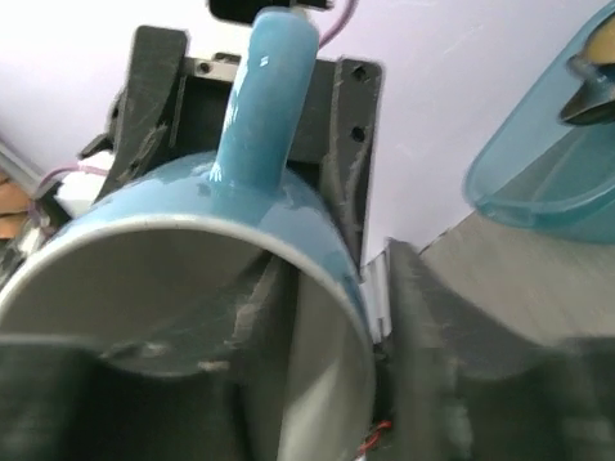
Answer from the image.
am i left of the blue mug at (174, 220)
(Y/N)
N
